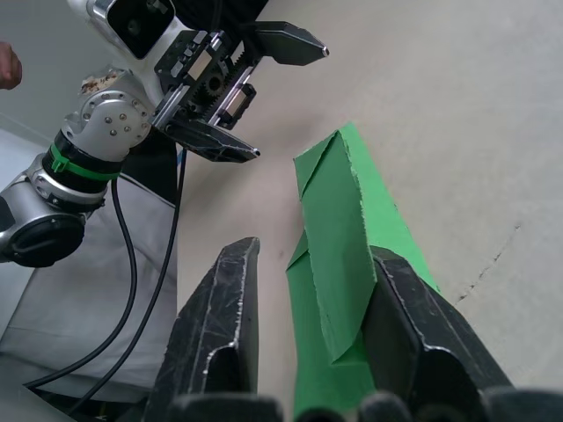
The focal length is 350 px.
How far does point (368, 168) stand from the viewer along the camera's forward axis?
0.567ft

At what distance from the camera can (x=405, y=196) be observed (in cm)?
15.0

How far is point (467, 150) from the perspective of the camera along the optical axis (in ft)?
0.45

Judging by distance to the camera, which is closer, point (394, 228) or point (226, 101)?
point (394, 228)

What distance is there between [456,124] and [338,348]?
0.363ft

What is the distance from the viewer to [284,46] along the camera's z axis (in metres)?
0.21

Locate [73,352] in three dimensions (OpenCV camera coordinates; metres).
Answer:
(-0.277, 0.192, 0.453)

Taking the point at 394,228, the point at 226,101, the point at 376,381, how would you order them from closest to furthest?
the point at 376,381 → the point at 394,228 → the point at 226,101

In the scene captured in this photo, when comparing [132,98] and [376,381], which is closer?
[376,381]

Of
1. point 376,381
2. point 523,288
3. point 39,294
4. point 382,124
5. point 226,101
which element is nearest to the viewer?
point 376,381

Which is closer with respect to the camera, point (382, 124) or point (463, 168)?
point (463, 168)

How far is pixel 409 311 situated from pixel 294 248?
0.13 metres

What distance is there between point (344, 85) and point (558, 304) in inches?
7.55

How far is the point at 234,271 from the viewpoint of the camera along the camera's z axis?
0.247 feet

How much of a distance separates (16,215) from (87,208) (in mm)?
52

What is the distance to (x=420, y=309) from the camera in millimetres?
65

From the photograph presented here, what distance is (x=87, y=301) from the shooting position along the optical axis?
46.8cm

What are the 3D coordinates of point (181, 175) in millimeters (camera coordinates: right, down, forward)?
(-110, -37, 380)

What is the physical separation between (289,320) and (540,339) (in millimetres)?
103

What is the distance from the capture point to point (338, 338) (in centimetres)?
9.2

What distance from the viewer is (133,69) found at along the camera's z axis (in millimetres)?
236

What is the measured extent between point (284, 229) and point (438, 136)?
0.328 ft

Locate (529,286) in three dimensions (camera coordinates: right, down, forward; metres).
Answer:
(0.071, 0.022, 0.097)
